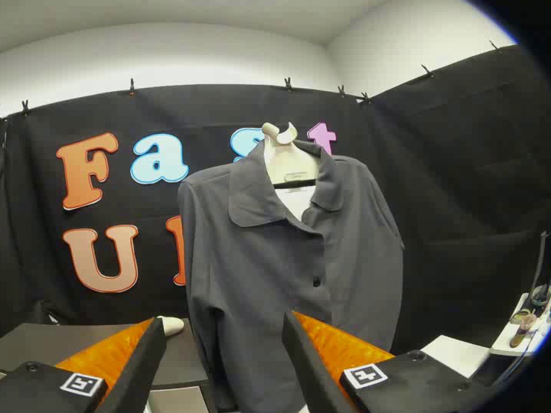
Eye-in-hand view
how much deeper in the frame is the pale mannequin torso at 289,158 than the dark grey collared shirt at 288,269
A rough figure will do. 0.07 meters
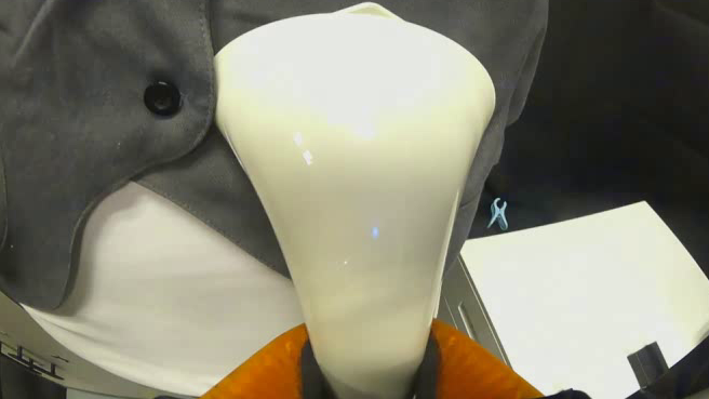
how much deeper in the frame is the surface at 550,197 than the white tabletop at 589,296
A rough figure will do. 0.57 meters
